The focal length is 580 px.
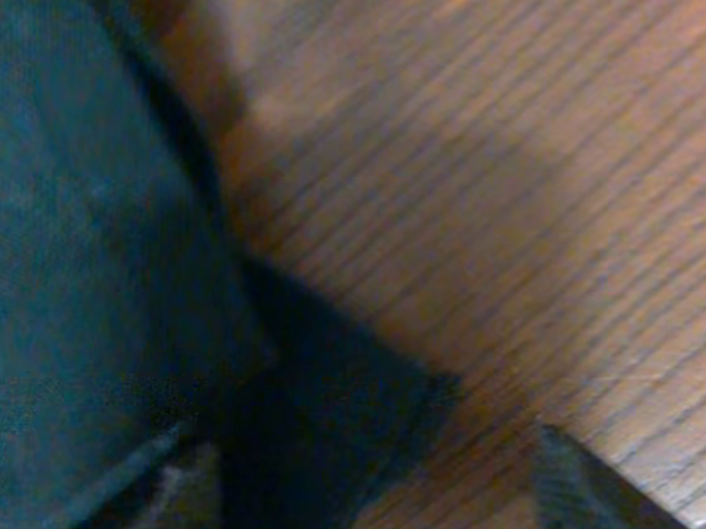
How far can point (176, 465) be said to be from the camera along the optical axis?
82mm

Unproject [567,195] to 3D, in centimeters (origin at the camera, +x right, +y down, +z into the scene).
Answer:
(3.6, -1.2, 9.7)

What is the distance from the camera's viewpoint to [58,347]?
0.117 m

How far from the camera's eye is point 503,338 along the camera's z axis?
0.321ft

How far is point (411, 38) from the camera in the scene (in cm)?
10.4

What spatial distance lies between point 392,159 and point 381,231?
1.3 cm

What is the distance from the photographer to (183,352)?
0.109 m

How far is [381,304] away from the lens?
0.102 meters

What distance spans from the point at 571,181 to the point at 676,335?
3.0 cm

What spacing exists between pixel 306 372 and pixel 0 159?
7.7 cm

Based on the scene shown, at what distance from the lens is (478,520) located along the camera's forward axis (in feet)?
0.318

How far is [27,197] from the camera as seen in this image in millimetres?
118

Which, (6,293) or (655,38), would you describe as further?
(6,293)

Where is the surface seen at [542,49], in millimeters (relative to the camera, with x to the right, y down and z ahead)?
(33, -37, 99)

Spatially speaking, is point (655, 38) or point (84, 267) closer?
point (655, 38)

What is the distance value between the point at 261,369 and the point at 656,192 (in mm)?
75

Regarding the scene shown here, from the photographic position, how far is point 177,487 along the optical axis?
0.077 m

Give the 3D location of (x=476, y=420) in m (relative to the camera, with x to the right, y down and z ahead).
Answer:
(0.021, 0.027, 0.098)

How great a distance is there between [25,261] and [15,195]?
0.044 ft
